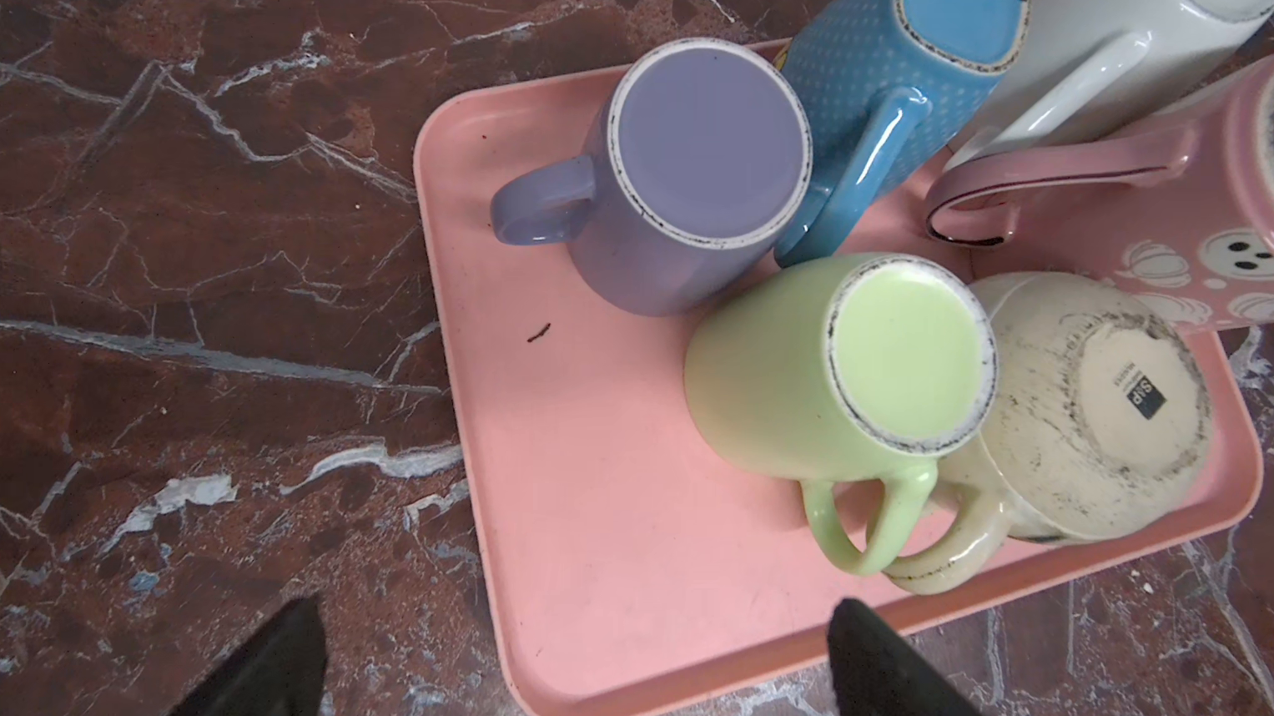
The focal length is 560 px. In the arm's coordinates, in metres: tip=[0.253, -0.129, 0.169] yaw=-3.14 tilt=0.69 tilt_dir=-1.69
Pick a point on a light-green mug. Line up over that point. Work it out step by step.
Light-green mug: at (845, 363)
Going straight down, the gripper lands at: (543, 522)
Gap right in the image ≈ 0.086 m
Gap up in the image ≈ 0.052 m
Image right, in the arm's axes = (cos(yaw), sin(yaw)) = (cos(-3.14), sin(-3.14)) = (-1.000, -0.002)
Image up, in the arm's axes = (-sin(yaw), cos(yaw)) = (0.002, -1.000)
Move = gap right * image right + gap up * image up = 0.086 * (-1.000, -0.002) + 0.052 * (0.002, -1.000) = (-0.086, -0.052) m
New position = tip + move = (0.253, -0.129) + (-0.086, -0.052) = (0.167, -0.181) m
Length of the move = sqrt((-0.086)^2 + (-0.052)^2) = 0.100 m
Lined up to begin with (within 0.02 m)? 0.100 >= 0.02, so no
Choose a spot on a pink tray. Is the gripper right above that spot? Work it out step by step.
Pink tray: at (667, 589)
Going straight down, the gripper lands at: (543, 522)
Gap right in the image ≈ 0.055 m
Gap up in the image ≈ -0.028 m
Image right, in the arm's axes = (cos(yaw), sin(yaw)) = (cos(-3.14), sin(-3.14)) = (-1.000, -0.002)
Image up, in the arm's axes = (-sin(yaw), cos(yaw)) = (0.002, -1.000)
Move = gap right * image right + gap up * image up = 0.055 * (-1.000, -0.002) + (-0.028) * (0.002, -1.000) = (-0.055, 0.028) m
New position = tip + move = (0.253, -0.129) + (-0.055, 0.028) = (0.198, -0.101) m
Length of the move = sqrt((-0.055)^2 + 0.028^2) = 0.062 m
Lined up (within 0.02 m)? 0.062 >= 0.02, so no
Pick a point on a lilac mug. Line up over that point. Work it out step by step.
Lilac mug: at (672, 203)
Going straight down, the gripper lands at: (543, 522)
Gap right in the image ≈ 0.039 m
Gap up in the image ≈ 0.105 m
Image right, in the arm's axes = (cos(yaw), sin(yaw)) = (cos(-3.14), sin(-3.14)) = (-1.000, -0.002)
Image up, in the arm's axes = (-sin(yaw), cos(yaw)) = (0.002, -1.000)
Move = gap right * image right + gap up * image up = 0.039 * (-1.000, -0.002) + 0.105 * (0.002, -1.000) = (-0.039, -0.105) m
New position = tip + move = (0.253, -0.129) + (-0.039, -0.105) = (0.214, -0.234) m
Length of the move = sqrt((-0.039)^2 + (-0.105)^2) = 0.112 m
Lined up to begin with (within 0.02 m)? 0.112 >= 0.02, so no
